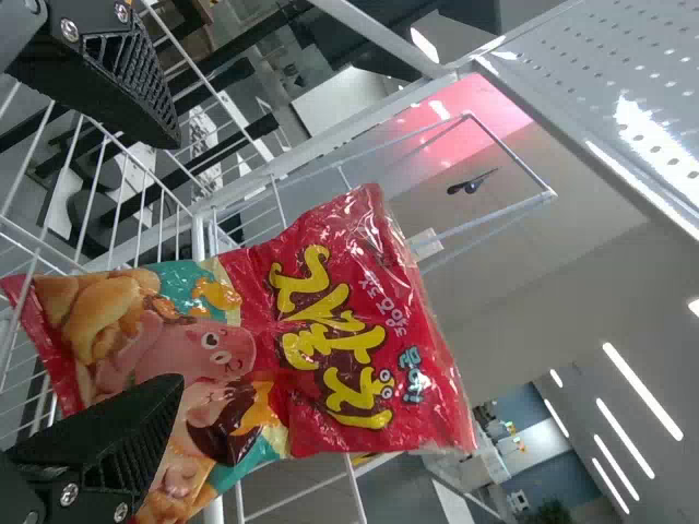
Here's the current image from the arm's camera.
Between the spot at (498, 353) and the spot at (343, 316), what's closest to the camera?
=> The spot at (343, 316)
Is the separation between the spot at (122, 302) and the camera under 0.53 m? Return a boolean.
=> True
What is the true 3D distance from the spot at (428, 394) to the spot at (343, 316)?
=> Roughly 0.062 m
